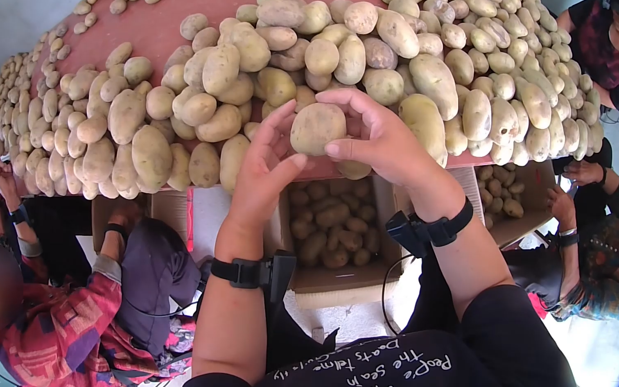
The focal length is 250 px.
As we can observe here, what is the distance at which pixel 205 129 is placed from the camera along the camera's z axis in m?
0.349

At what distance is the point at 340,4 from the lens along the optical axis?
12.20 inches

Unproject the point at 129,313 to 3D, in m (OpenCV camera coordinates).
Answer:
(-0.403, 0.288, 0.419)

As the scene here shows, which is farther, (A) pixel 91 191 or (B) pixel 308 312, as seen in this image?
(B) pixel 308 312

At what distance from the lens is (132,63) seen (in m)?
0.361

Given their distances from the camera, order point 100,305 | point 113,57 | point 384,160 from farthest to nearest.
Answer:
point 113,57 → point 100,305 → point 384,160

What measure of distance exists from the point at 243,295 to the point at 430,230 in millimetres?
237

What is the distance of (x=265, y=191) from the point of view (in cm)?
27.0

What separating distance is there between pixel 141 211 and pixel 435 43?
76.5 cm

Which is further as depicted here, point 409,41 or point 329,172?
point 329,172

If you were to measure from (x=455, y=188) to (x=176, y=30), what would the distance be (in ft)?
2.032

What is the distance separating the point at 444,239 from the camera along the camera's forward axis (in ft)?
0.878

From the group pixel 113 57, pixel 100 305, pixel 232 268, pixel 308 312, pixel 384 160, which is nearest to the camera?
pixel 384 160

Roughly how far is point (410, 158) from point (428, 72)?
0.179 m

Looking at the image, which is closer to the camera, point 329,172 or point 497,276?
point 497,276

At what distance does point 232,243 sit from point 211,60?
23.4 cm

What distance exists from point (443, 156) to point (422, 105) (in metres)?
0.104

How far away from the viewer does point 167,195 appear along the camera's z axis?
608 millimetres

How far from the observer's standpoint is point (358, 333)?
2.578ft

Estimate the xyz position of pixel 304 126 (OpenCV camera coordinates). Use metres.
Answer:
(-0.005, -0.071, 0.262)

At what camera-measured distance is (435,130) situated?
296 millimetres

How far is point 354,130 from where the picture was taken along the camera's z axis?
1.000 ft

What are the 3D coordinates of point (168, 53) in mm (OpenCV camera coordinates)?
(-312, -304, 428)
